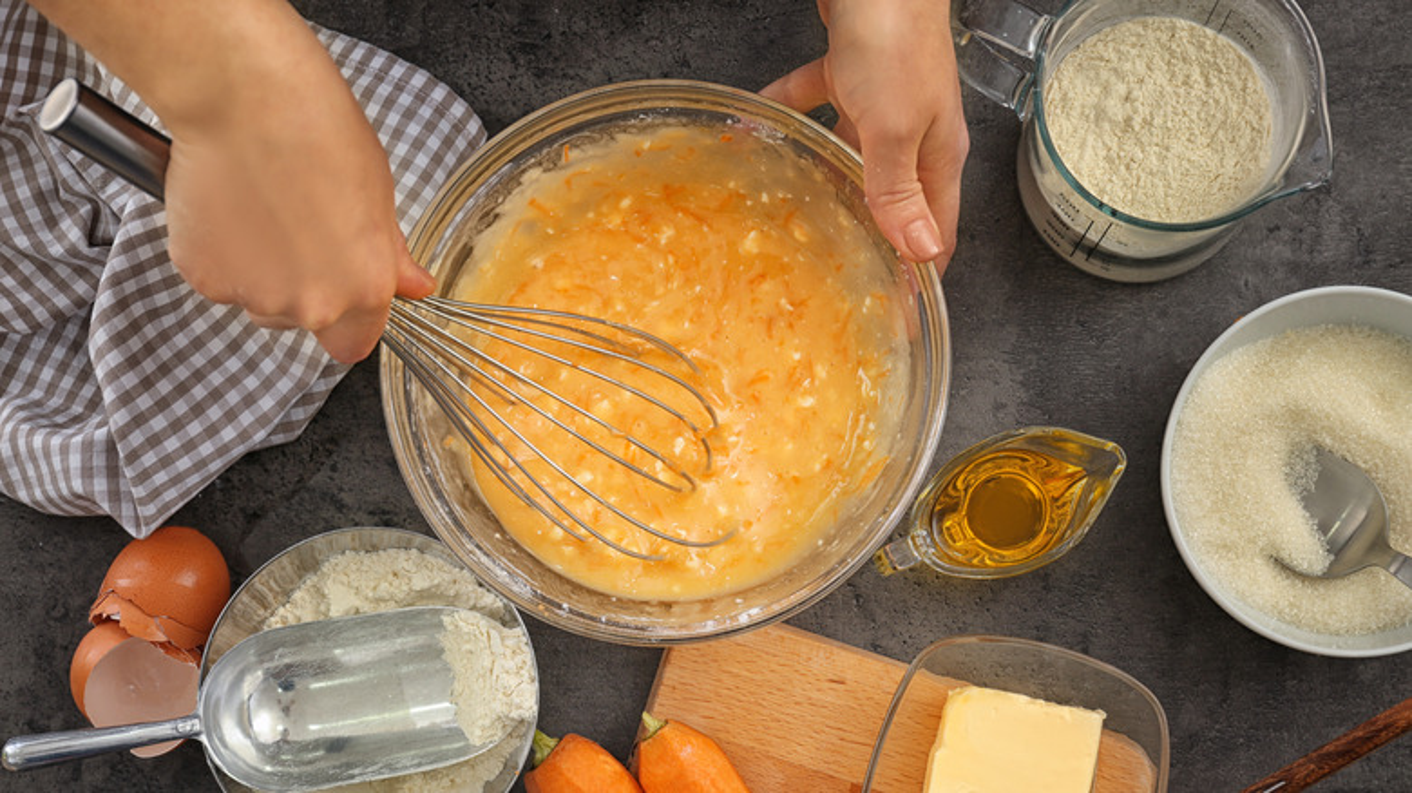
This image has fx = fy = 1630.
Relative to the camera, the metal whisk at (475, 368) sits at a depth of 21.9 in.
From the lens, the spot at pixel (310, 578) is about 25.9 in away.
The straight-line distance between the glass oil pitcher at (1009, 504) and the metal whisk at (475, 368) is 9.3 in.
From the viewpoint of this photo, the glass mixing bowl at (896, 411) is 24.1 in away.
